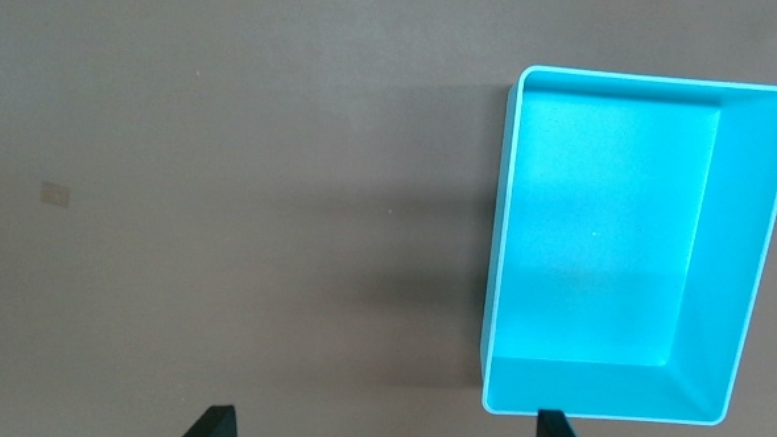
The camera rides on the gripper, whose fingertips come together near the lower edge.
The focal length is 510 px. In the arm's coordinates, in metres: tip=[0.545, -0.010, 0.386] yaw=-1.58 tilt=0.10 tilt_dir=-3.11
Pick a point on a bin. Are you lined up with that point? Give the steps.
Bin: pixel (602, 236)
Going straight down, the gripper lands at: (409, 216)
Error right in the image ~ 0.207 m
Error up in the image ~ -0.026 m
Image right, in the arm's axes = (cos(yaw), sin(yaw)) = (cos(-1.58), sin(-1.58)) = (-0.009, -1.000)
Image up, in the arm's axes = (-sin(yaw), cos(yaw)) = (1.000, -0.009)
Move = error right * image right + error up * image up = 0.207 * (-0.009, -1.000) + (-0.026) * (1.000, -0.009) = (-0.028, -0.207) m
New position = tip + move = (0.545, -0.010) + (-0.028, -0.207) = (0.517, -0.217) m
Distance to move = sqrt((-0.028)**2 + (-0.207)**2) = 0.209 m
Lined up (within 0.02 m)? 0.209 >= 0.02, so no
